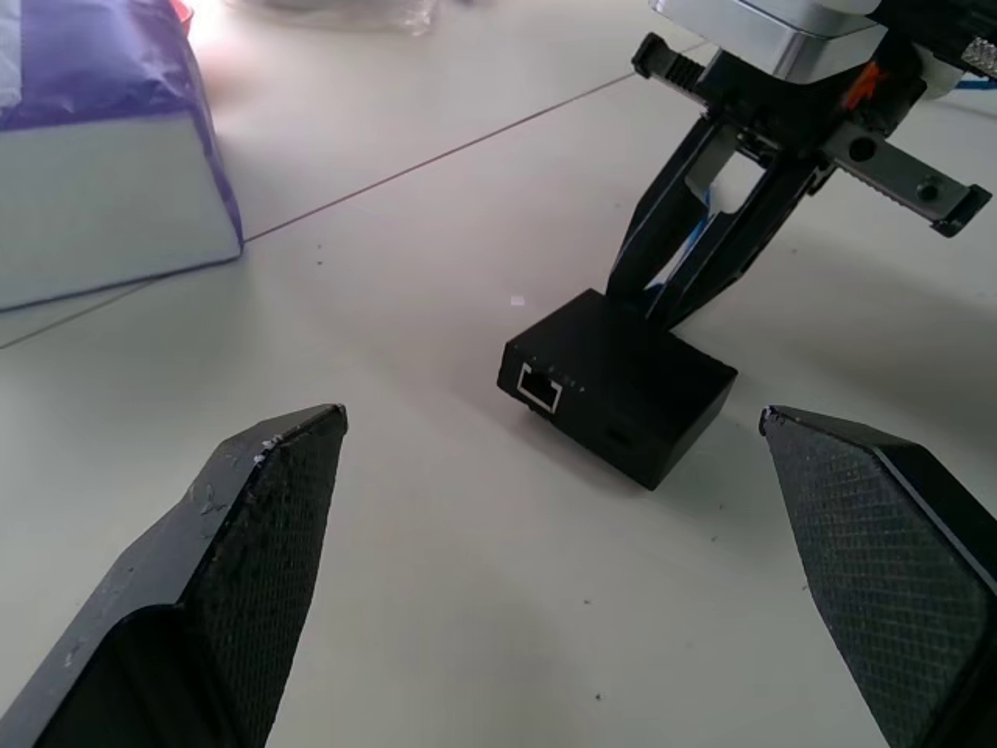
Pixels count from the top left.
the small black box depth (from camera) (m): 0.171
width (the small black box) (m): 0.056
